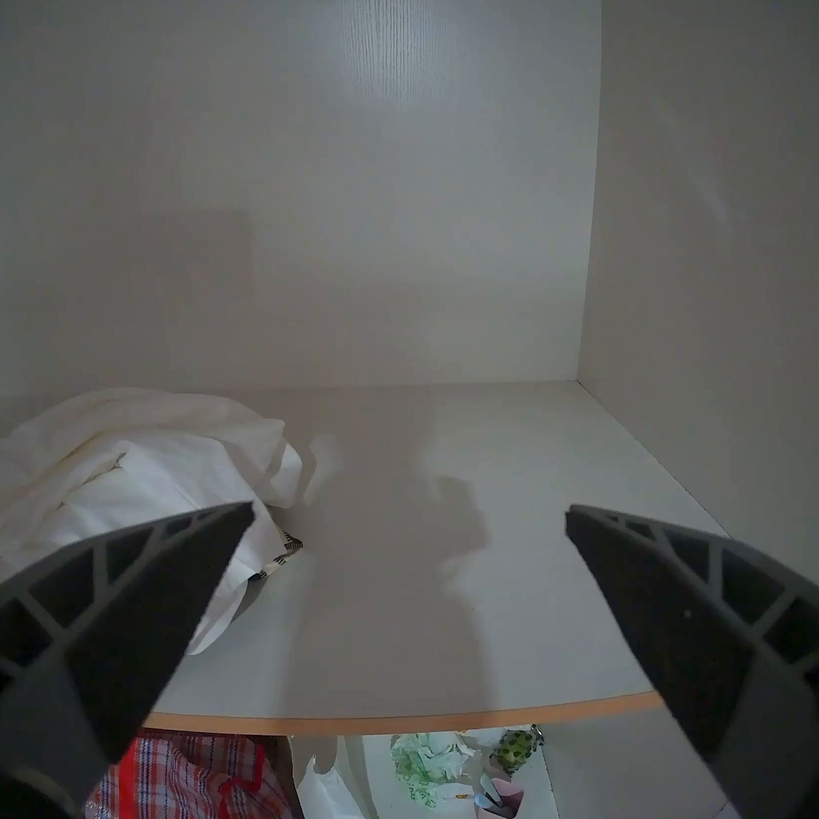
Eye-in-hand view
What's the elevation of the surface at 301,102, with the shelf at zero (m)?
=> About 0.386 meters.
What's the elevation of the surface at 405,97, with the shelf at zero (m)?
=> About 0.388 meters.
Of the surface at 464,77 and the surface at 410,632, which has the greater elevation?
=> The surface at 464,77.
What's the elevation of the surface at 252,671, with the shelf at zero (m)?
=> About 0.000 meters.
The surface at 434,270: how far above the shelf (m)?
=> About 0.166 meters.
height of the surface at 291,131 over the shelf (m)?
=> About 0.350 meters.
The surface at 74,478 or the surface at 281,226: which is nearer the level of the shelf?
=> The surface at 74,478.
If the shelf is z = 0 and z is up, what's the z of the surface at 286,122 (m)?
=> About 0.363 meters.
